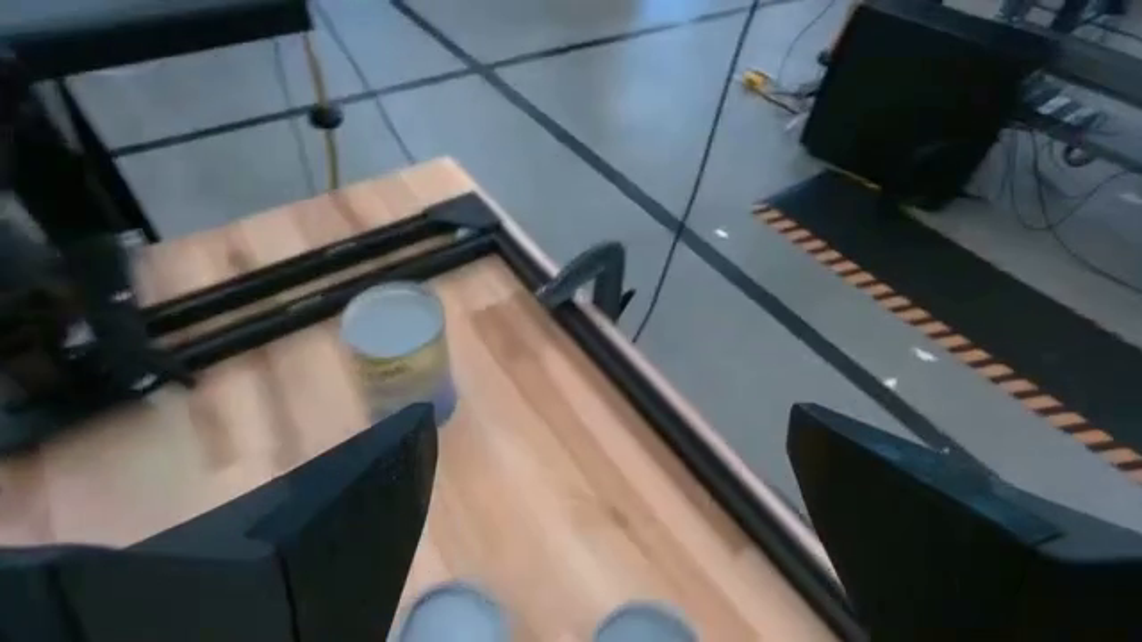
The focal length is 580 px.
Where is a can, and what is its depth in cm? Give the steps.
Pixel: (395, 314)
Edge pixels: (356, 362), (446, 349)
Span in pixels = sqrt((446 - 356)^2 + (362 - 349)^2) = 91 px
True span: about 5.7 cm
Distance = focal length * true span / span in pixels = 580 * 5.7 / 91 = 36.3 cm
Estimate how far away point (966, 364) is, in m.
1.640
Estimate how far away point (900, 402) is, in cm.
154.0
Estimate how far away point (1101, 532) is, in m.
0.062
